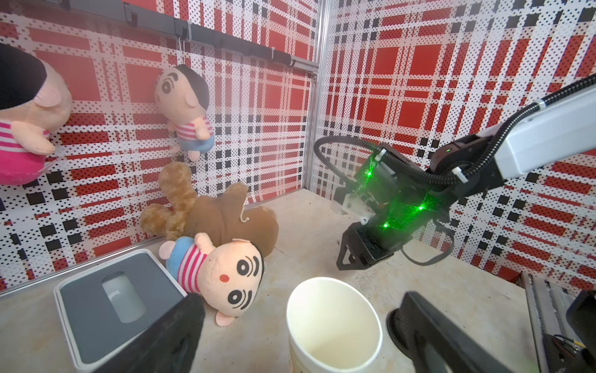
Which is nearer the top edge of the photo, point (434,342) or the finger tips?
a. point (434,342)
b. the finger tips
b
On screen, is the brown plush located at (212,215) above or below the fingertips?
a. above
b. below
a
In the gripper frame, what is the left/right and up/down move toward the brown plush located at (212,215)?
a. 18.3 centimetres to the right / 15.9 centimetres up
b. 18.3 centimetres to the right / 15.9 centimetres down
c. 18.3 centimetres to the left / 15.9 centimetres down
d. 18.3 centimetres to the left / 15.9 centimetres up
c
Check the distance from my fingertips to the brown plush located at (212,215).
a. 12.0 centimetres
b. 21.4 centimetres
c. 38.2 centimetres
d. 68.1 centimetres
c
